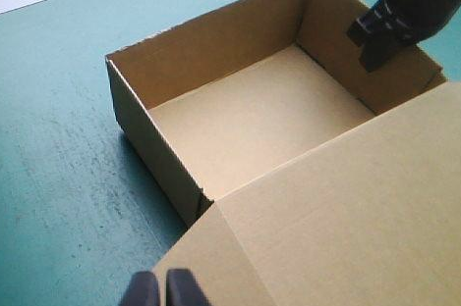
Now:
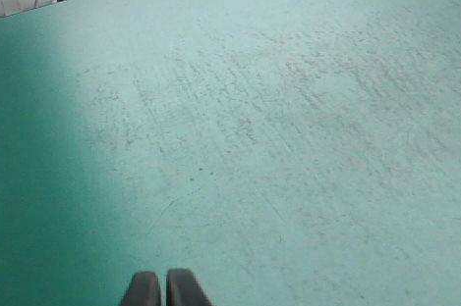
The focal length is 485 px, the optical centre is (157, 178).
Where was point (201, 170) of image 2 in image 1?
[80, 246]
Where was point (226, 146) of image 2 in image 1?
[99, 221]
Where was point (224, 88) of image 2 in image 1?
[96, 157]
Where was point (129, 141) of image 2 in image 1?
[17, 217]
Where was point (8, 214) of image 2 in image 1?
out of view
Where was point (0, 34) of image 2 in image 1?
out of view
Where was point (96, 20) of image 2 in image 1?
out of view
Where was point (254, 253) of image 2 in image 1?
out of view
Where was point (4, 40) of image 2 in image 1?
out of view
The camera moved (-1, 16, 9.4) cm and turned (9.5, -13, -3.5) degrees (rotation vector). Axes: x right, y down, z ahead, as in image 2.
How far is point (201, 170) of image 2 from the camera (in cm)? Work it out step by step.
Same point in image 1: (80, 246)
Lens distortion: small
Without the rotation = (80, 246) rotated by (-9.5, 13, 3.5) degrees = (183, 328)
Disparity in y = 328 - 170 = 158 px
Pixels from centre = 328 - 178 = 150 px
Depth = (focal length × move down - pixels from centre × move ahead) / disparity = (485 × 16 - 150 × 9.4) / 158 = (7760 - 1410) / 158 = 6350 / 158 = 40.2 cm
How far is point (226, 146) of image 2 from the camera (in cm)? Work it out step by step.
Same point in image 1: (99, 221)
Lens distortion: small
Without the rotation = (99, 221) rotated by (-9.5, 13, 3.5) degrees = (205, 304)
Disparity in y = 304 - 146 = 158 px
Pixels from centre = 304 - 178 = 126 px
Depth = (focal length × move down - pixels from centre × move ahead) / disparity = (485 × 16 - 126 × 9.4) / 158 = (7760 - 1184.4) / 158 = 6575.6 / 158 = 41.6 cm
